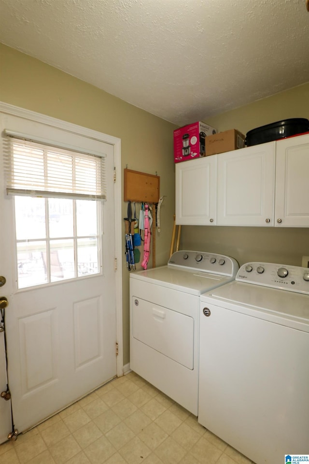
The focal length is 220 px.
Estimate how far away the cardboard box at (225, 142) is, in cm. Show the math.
Edge pixels: (205, 146), (244, 136)
True span ≈ 33.6 cm
Span in the image = sqrt((244 - 205)^2 + (146 - 136)^2) = 40 px
Distance from the camera = focal length * true span / span in the image = 220 * 33.6 / 40 = 184.8 cm
